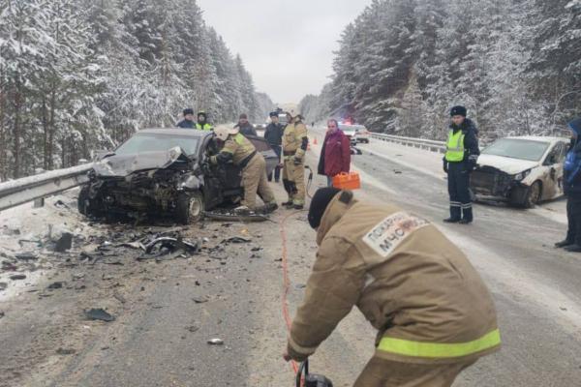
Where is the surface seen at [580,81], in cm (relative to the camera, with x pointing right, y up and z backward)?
(1072, 413, -1895)

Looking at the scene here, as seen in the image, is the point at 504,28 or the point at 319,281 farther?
the point at 504,28

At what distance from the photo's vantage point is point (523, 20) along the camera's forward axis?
934 inches

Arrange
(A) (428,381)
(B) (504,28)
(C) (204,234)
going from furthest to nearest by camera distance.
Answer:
(B) (504,28), (C) (204,234), (A) (428,381)

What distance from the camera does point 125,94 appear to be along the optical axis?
20.4 metres

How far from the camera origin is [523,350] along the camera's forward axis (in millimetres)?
4141

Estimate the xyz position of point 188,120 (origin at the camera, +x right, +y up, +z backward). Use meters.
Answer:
(-2.55, 1.82, -12.77)

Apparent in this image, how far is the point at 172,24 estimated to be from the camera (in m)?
45.4

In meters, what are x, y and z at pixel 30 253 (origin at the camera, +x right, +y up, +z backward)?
(-3.26, -0.75, -6.43)

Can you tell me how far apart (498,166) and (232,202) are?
232 inches

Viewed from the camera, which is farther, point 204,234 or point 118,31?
point 118,31

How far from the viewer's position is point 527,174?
11.2m

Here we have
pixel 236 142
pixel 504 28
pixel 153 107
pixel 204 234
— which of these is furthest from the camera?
pixel 504 28

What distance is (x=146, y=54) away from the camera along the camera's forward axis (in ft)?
141

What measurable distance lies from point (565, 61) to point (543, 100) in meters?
3.84

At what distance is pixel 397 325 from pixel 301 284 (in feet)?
12.0

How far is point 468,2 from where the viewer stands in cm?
3988

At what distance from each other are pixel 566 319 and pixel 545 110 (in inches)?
796

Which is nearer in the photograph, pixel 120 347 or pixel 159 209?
pixel 120 347

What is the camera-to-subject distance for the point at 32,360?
146 inches

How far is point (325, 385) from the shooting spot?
2312 mm

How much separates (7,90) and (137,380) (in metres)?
11.4

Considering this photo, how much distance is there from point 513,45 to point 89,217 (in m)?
26.4
